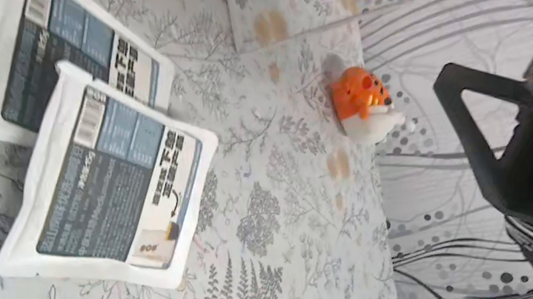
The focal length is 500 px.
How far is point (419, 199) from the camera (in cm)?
79.0
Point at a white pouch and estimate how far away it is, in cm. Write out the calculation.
Location: (118, 164)
Endpoints: (86, 277), (140, 103)
Apparent size = sqrt((140 - 86)^2 + (277 - 103)^2) = 182 px
True size ≈ 9.2 cm
Depth = focal length * true size / apparent size = 500 * 9.2 / 182 = 25.3 cm
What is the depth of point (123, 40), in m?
0.304
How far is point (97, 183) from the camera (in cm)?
25.7
